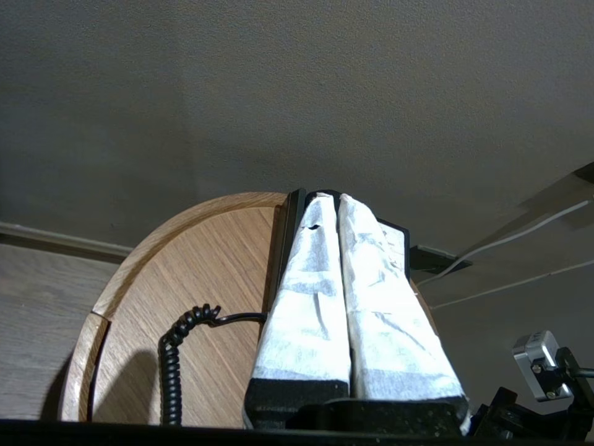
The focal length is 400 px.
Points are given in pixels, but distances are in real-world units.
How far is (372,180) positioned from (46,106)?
41.3cm

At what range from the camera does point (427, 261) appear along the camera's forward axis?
0.837 meters

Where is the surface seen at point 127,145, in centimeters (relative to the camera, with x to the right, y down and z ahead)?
(-21.2, -9.8, 51.2)

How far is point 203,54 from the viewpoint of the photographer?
0.381 meters

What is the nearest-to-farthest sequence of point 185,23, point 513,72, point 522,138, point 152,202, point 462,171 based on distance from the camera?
point 185,23
point 513,72
point 522,138
point 462,171
point 152,202

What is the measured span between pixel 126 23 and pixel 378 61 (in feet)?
0.752

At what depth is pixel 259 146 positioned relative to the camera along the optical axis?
20.13 inches

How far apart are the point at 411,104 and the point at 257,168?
0.222 metres

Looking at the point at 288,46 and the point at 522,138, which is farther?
the point at 522,138

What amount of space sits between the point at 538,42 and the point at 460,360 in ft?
3.187

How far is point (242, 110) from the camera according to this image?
451 mm

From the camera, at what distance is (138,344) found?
337 mm

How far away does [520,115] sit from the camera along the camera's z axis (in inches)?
17.74

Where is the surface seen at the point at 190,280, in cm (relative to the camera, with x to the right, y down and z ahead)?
(-9.9, 5.3, 37.8)

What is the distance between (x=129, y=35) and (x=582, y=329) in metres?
0.944

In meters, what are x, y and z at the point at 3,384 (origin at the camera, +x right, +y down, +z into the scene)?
(-0.541, 0.298, 0.741)

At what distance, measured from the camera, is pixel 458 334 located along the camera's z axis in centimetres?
116.2

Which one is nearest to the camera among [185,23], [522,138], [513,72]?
[185,23]

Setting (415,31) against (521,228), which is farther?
(521,228)

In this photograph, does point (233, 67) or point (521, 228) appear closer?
point (233, 67)

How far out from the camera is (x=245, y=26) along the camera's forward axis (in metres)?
0.353

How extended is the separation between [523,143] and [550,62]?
5.01 inches

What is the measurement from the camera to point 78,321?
2.682 ft
